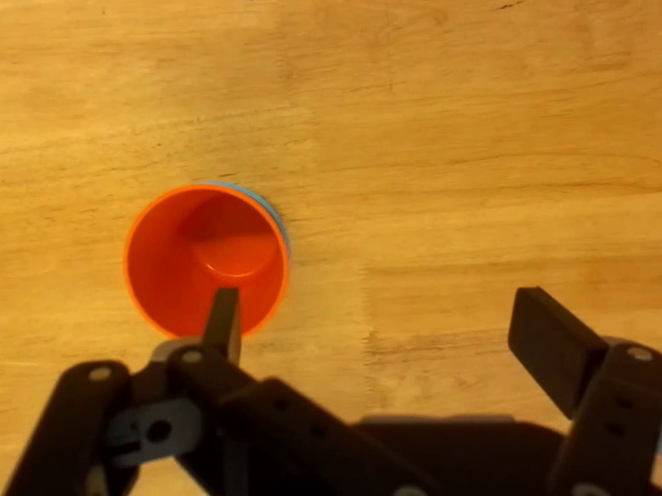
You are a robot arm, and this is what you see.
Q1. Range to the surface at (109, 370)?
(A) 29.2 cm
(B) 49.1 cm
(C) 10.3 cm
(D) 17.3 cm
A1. C

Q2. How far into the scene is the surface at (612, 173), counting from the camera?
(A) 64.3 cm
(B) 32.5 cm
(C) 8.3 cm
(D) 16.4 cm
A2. B

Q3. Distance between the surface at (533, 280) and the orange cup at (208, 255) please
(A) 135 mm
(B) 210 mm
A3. B

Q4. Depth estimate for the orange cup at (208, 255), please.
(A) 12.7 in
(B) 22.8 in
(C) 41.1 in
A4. A

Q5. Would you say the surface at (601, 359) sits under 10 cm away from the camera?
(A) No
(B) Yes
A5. A

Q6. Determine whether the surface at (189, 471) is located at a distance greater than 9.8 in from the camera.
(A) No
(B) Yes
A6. A

